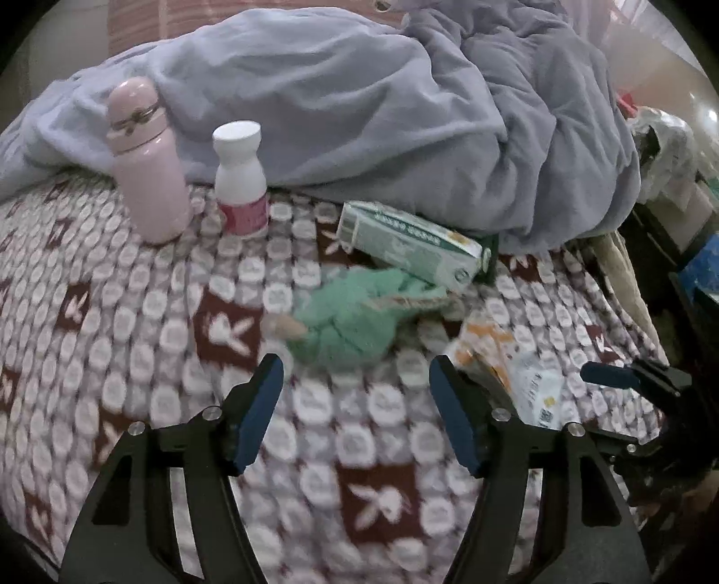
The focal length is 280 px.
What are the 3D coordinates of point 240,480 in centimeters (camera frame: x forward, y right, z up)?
(13.0, -7.0, -11.3)

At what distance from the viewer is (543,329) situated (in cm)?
23.3

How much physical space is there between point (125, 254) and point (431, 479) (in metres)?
0.337

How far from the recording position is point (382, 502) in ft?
0.448

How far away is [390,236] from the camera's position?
0.215 metres

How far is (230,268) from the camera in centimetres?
22.9

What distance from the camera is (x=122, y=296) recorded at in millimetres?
182

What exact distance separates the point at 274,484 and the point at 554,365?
0.259 metres

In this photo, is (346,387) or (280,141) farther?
(280,141)

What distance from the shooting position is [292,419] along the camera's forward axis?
0.532ft

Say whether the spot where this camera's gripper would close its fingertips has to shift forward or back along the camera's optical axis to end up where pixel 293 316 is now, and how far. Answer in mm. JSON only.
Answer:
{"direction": "forward", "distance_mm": 44}

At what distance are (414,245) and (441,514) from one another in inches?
7.81

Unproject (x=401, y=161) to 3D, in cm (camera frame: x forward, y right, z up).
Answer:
(22.3, 4.0, 11.7)

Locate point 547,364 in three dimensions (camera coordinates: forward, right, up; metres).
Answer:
(0.213, 0.183, -0.067)

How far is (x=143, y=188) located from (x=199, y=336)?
5.71 inches

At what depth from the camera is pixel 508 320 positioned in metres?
0.234

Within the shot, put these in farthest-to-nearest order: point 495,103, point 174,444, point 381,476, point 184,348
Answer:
1. point 495,103
2. point 184,348
3. point 381,476
4. point 174,444

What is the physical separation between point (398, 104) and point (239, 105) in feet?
0.511

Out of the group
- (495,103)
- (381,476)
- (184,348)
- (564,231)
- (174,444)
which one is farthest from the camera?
(564,231)

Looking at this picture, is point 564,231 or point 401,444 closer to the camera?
point 401,444

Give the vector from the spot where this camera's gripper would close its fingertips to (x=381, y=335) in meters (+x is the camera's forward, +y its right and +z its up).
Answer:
(0.046, 0.017, 0.008)

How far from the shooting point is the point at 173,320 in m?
0.186

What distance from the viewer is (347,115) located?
207mm

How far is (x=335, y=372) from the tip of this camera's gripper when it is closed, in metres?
0.063

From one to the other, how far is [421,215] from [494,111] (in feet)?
0.442

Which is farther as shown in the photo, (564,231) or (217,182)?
(564,231)

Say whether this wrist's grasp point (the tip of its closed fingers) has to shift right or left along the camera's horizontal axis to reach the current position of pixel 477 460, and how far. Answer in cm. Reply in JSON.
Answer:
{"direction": "right", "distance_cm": 3.4}
